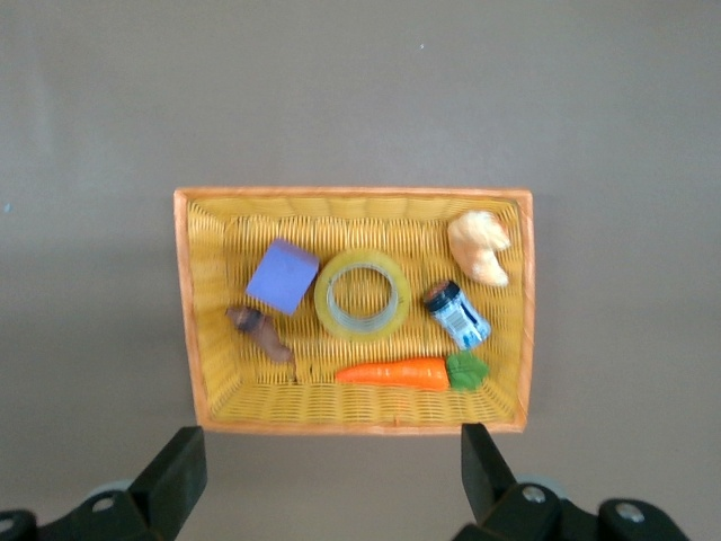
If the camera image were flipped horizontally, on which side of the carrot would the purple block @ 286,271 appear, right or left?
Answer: Right
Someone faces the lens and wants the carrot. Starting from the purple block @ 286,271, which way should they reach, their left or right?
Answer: Left
